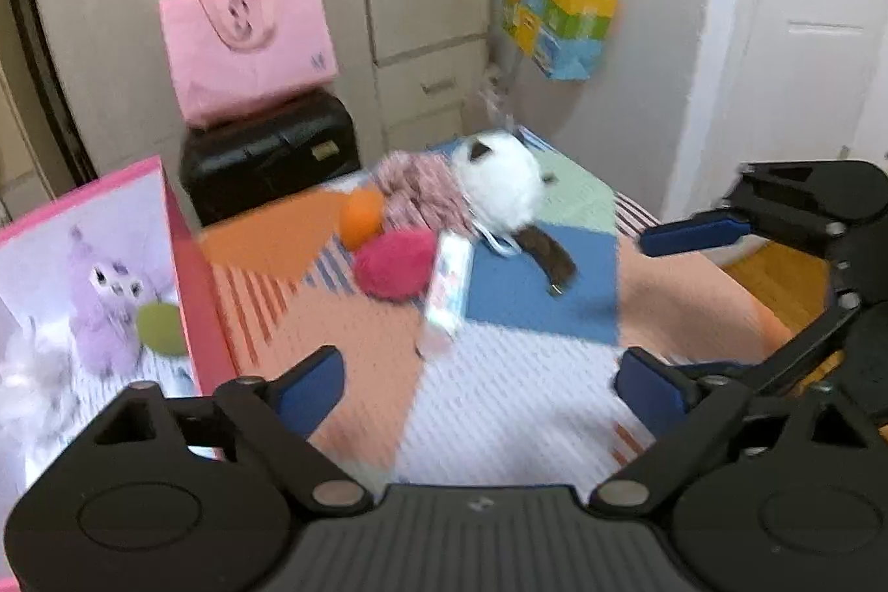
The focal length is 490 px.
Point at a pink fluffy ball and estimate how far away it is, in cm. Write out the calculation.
Pixel: (394, 264)
Opposite edges: (353, 264), (433, 264)
Size in the image = 433 - 353 = 80 px
Real size ~ 5.8 cm
Depth = focal length * real size / size in the image = 490 * 5.8 / 80 = 35.5 cm
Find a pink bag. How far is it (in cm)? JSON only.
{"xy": [245, 41], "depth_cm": 76.0}
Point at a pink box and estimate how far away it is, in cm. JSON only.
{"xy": [115, 223], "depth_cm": 30.1}
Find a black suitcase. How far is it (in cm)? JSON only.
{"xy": [235, 167], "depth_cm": 78.4}
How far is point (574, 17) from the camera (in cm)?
81.0
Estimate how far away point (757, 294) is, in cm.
118.2
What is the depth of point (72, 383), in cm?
26.3
